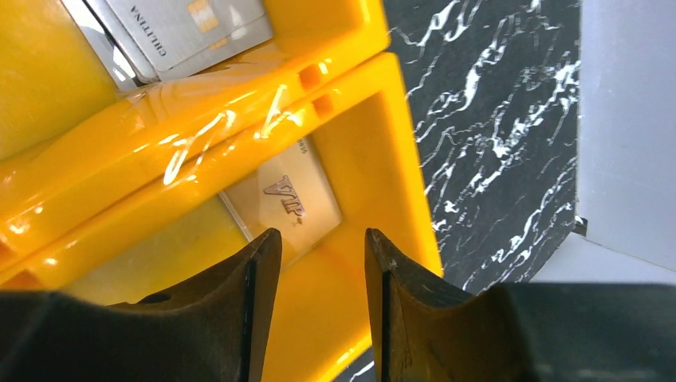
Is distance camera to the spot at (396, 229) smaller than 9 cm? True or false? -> False
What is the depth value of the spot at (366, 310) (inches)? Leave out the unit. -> 7.2
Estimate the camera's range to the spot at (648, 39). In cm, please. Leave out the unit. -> 33.4
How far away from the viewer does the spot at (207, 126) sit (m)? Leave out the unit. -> 0.093
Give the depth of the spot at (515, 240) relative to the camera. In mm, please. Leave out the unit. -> 402
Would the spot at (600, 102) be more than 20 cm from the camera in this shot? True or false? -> True
